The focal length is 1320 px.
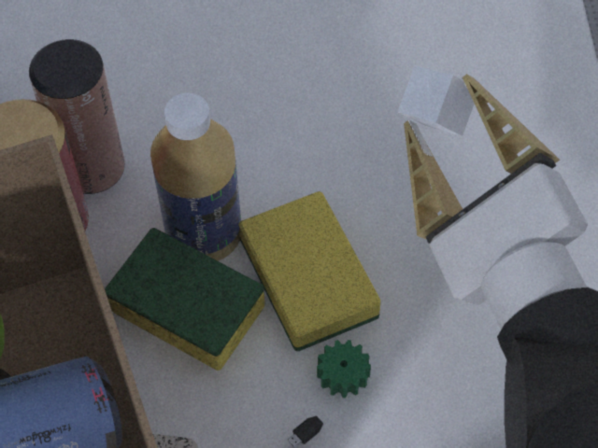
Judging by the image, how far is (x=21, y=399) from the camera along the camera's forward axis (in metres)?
0.811

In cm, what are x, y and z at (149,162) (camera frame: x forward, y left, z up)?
(105.3, 12.0, 4.9)

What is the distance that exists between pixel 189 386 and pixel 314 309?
0.349 feet

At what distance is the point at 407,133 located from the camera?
934mm

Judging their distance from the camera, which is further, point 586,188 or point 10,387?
point 586,188

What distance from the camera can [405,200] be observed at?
1033 mm

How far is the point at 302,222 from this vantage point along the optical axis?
0.992 m

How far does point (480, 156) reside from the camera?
1053 millimetres

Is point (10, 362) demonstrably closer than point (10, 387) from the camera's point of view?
No

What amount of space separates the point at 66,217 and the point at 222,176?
117 mm

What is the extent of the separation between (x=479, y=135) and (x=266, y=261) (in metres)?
0.216

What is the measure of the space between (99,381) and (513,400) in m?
0.258

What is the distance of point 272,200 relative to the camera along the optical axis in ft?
3.392

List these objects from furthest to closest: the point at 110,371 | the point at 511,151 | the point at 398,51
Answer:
the point at 398,51 → the point at 110,371 → the point at 511,151

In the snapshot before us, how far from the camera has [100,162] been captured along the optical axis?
3.291 feet

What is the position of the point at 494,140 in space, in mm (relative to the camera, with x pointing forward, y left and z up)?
(879, -131, 56)

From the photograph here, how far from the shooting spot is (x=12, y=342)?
96.7 cm
